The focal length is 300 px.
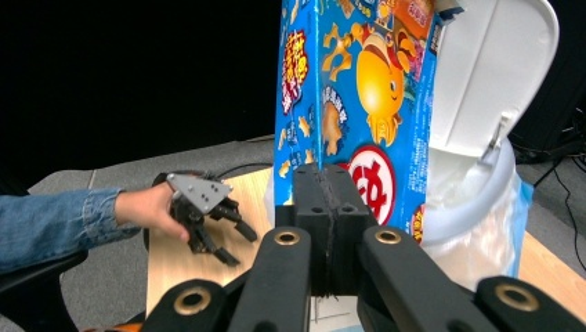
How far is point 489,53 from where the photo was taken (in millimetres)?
249

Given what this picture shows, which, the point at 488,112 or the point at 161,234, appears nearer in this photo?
the point at 488,112

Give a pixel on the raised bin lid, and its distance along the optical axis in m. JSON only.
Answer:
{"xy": [494, 76], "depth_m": 0.254}

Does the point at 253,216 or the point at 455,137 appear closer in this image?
the point at 455,137

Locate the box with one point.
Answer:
(355, 104)

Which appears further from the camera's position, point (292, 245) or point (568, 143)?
point (568, 143)

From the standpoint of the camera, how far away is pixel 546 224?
4.252ft

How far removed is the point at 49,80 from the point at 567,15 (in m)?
2.109

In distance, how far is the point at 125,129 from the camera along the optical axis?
1.429m

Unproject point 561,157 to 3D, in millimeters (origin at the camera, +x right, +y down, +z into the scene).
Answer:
(1406, -45, 1557)

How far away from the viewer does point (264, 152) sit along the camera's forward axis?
175.5cm

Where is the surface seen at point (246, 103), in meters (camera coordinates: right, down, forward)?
(-0.238, -0.325, 1.562)

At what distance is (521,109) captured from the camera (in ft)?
0.816

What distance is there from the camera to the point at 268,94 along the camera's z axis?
5.146ft

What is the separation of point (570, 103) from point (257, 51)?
4.748 ft

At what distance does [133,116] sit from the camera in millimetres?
1405

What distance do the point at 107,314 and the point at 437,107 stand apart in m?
1.265

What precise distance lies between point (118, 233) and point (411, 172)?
0.449m

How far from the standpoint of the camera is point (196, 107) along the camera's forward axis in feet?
4.884
